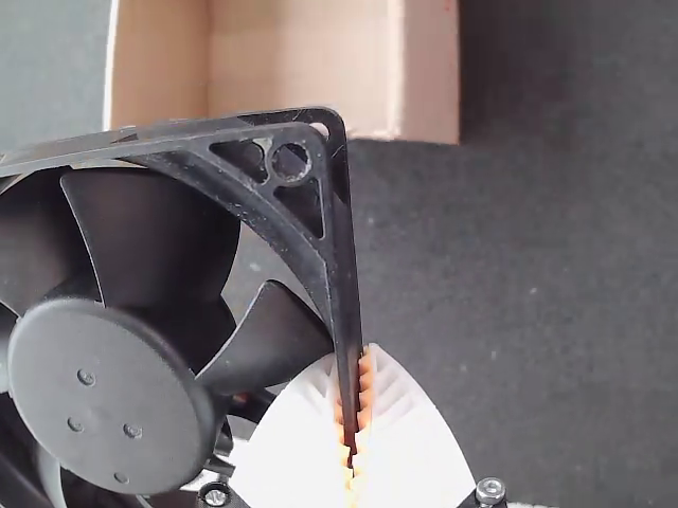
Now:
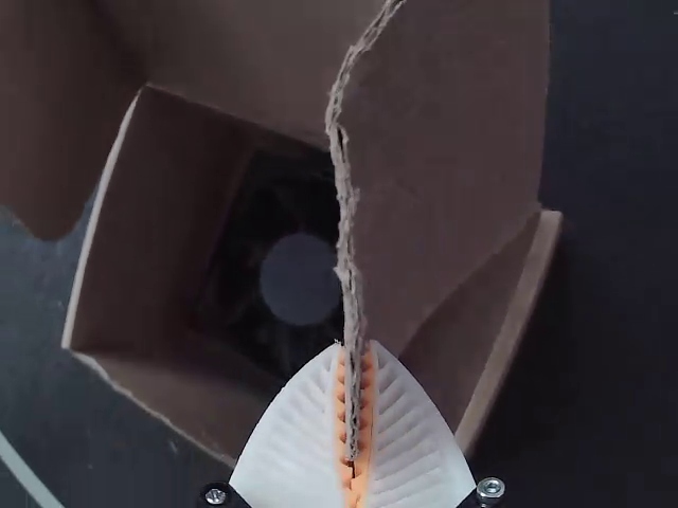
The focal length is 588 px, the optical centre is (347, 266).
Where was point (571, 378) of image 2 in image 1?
[529, 17]
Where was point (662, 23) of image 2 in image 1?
out of view
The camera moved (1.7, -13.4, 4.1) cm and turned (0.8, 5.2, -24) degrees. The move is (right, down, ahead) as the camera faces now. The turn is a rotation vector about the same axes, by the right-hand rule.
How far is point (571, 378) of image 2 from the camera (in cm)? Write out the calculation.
Same point in image 1: (529, 17)
Lens distortion: too large to triangulate
Estimated depth ≈ 24.2 cm
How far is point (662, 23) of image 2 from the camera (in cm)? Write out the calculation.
Same point in image 1: out of view, so can't triangulate
Estimated depth ≈ 22.6 cm
